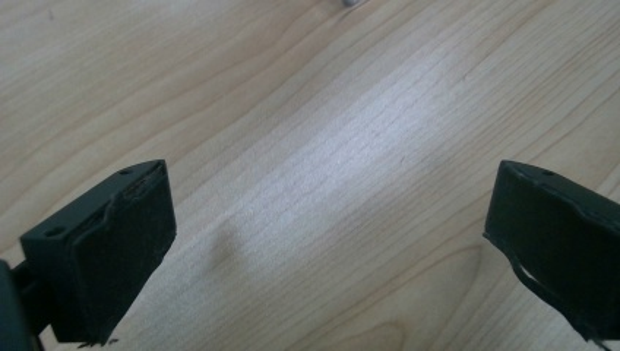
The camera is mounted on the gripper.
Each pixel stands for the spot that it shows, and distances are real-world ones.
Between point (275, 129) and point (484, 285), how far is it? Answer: 3.9 inches
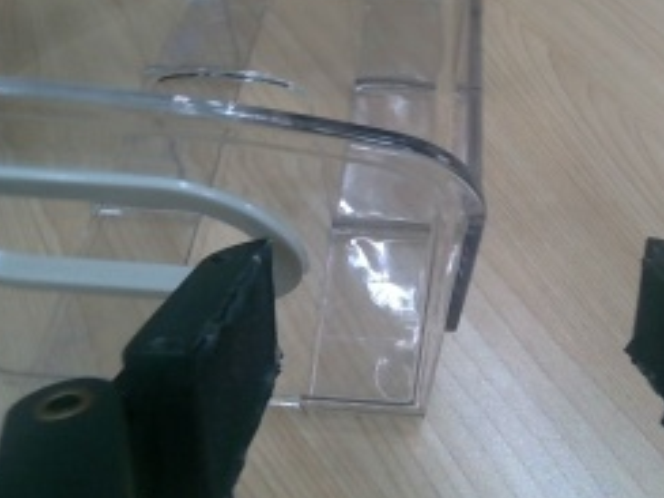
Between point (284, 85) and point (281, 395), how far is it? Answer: 6.1 inches
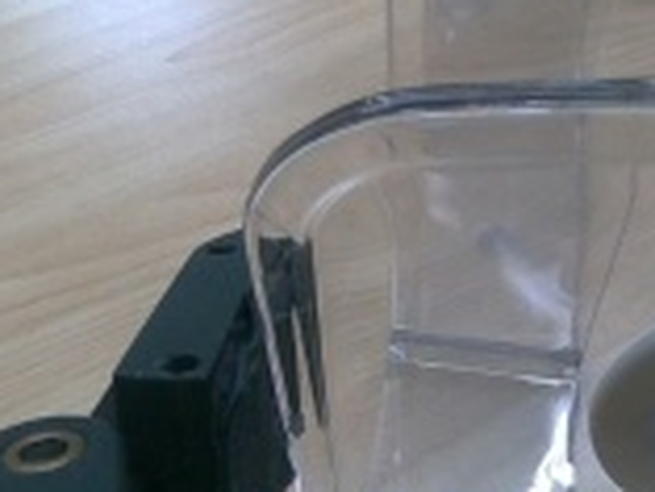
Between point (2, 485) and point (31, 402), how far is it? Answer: 6.2 inches
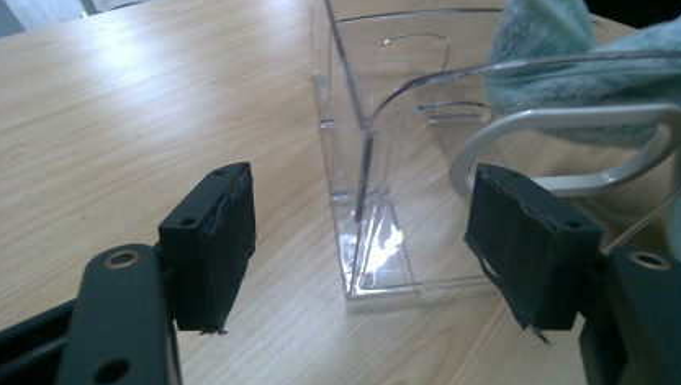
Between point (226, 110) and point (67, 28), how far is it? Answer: 9.5 inches
